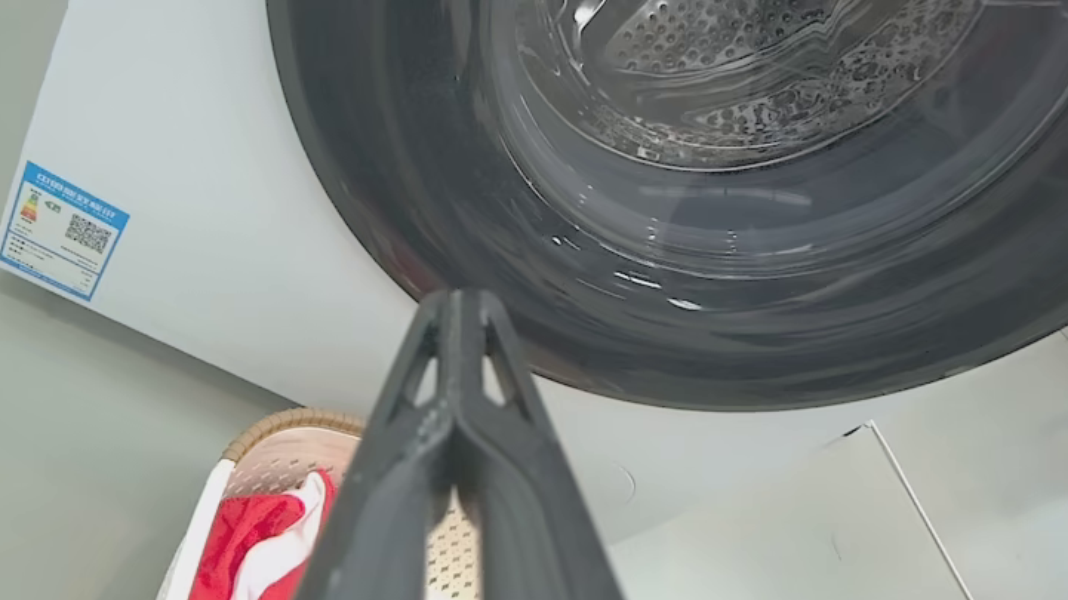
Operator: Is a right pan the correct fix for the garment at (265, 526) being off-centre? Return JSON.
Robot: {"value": "no"}
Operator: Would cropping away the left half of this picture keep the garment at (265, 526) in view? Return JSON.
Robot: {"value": "no"}
